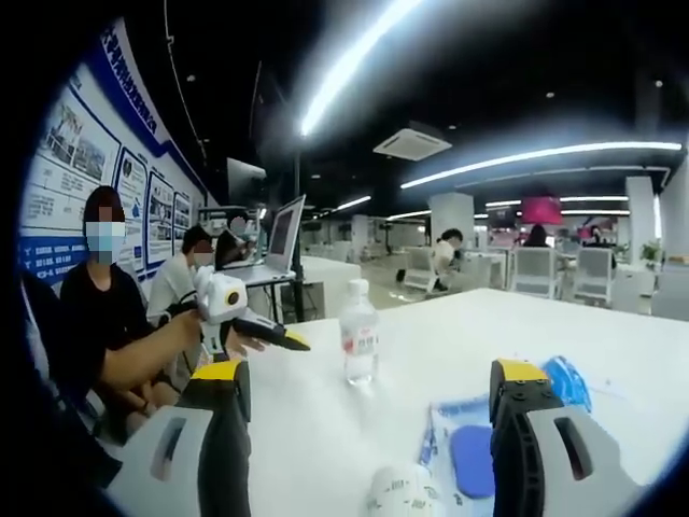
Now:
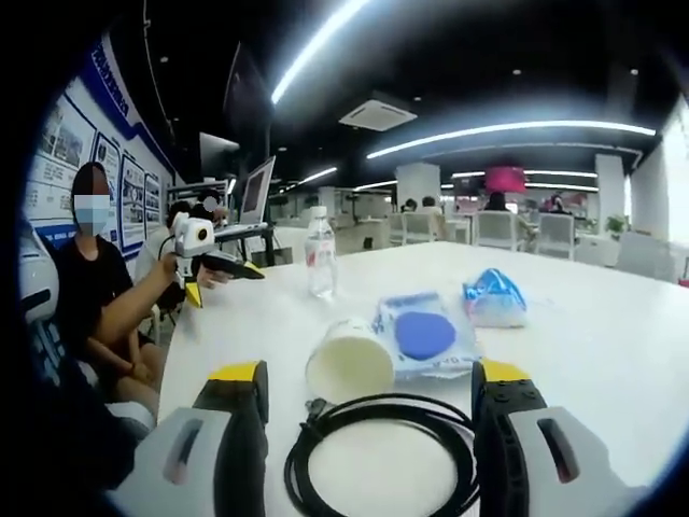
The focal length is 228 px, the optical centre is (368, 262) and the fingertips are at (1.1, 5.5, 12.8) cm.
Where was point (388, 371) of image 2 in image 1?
out of view
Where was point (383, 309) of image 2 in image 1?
[436, 419]
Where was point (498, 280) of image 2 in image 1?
[566, 375]
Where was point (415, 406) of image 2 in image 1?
out of view
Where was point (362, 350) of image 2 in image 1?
out of view
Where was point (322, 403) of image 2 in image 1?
out of view
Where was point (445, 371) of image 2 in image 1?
out of view
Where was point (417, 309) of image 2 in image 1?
[476, 420]
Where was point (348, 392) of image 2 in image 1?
out of view
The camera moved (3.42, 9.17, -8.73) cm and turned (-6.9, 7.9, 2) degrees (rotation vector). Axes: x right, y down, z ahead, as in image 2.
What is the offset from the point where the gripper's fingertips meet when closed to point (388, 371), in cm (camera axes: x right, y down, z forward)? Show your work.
In image 1: out of view, so can't triangulate
Depth ≈ 16.7 cm
Right of the camera ≈ 1.5 cm
Down from the camera ≈ 8.7 cm
From the fingertips = (right, down, depth) − fingertips = (1.5, 8.7, 16.7) − (1.1, 5.5, 12.8) = (0.4, 3.2, 3.9) cm
Between the fingers? no
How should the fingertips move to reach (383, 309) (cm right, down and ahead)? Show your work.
In image 1: (436, 419)
Lens distortion: too large to triangulate
Depth ≈ 35.4 cm
Right of the camera ≈ 2.4 cm
Down from the camera ≈ 7.5 cm
From the fingertips = (right, down, depth) − fingertips = (2.4, 7.5, 35.4) − (1.1, 5.5, 12.8) = (1.3, 2.0, 22.6) cm
Between the fingers? no
